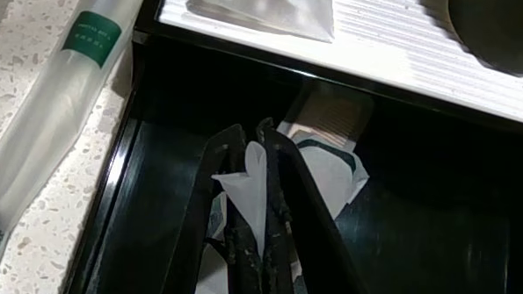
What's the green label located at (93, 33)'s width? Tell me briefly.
Approximately 2.4 centimetres.
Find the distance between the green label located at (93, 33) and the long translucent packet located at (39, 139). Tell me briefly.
Around 6.8 centimetres.
